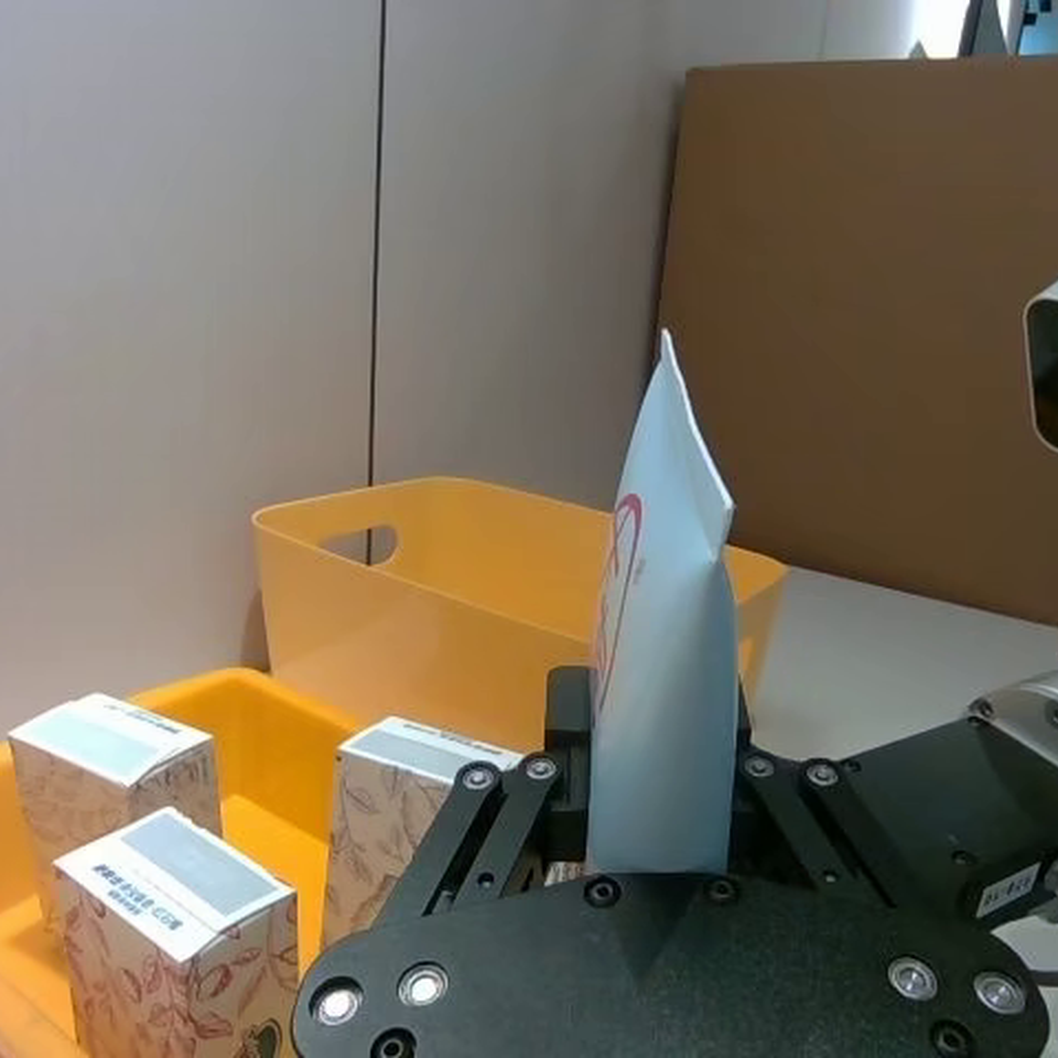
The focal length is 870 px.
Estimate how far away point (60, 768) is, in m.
0.297
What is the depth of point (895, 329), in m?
0.835
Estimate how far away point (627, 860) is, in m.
0.143
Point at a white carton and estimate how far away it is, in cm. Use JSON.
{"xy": [181, 931], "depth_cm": 22.5}
